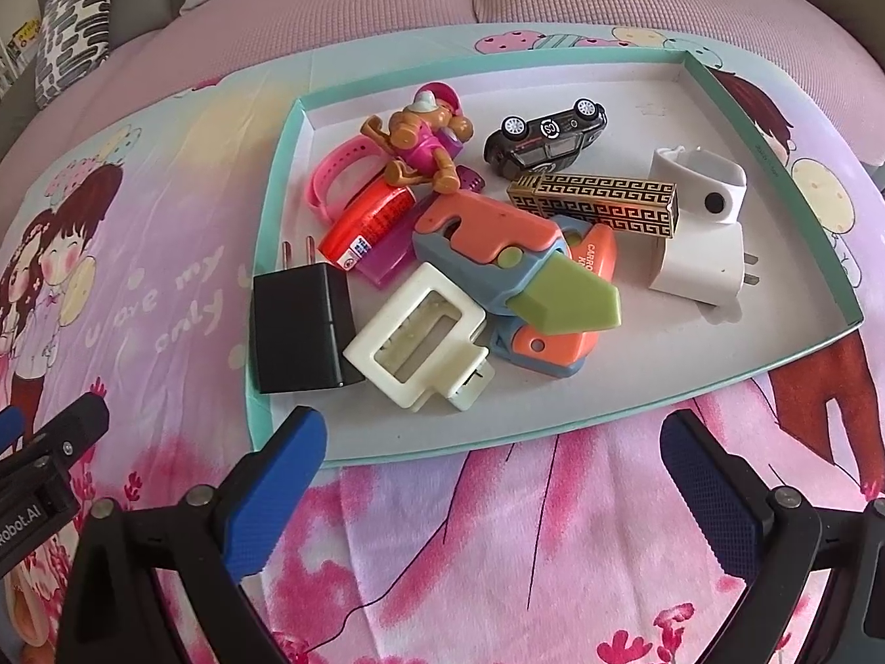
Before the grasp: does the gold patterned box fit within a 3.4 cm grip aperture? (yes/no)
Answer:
Yes
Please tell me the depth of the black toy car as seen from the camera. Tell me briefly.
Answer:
The distance from the camera to the black toy car is 19.6 cm.
